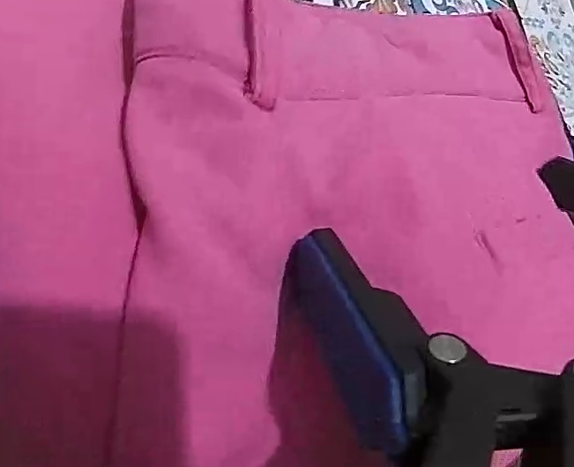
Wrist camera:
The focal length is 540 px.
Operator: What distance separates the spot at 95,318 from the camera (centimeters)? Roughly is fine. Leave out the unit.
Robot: 10
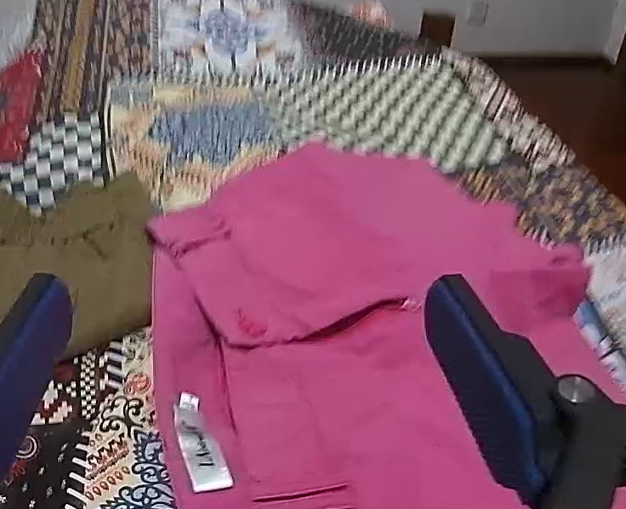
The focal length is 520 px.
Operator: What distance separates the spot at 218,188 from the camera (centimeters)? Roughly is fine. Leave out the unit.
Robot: 43
